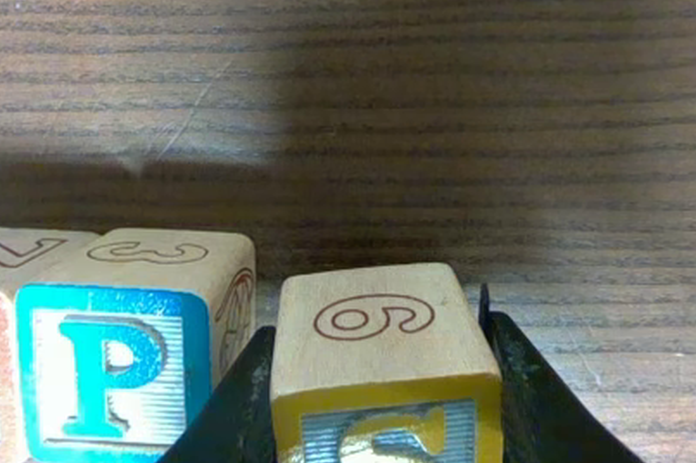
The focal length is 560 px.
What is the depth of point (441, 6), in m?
0.10
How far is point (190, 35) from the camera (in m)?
0.10
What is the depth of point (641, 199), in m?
0.11
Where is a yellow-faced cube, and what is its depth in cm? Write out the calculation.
Pixel: (384, 367)
Opposite edges: (272, 373), (498, 373)
Apparent size = 498 - 272 = 226 px
Physical size ≈ 3.0 cm
Depth = focal length · physical size / apparent size = 560 · 3.0 / 226 = 7.4 cm
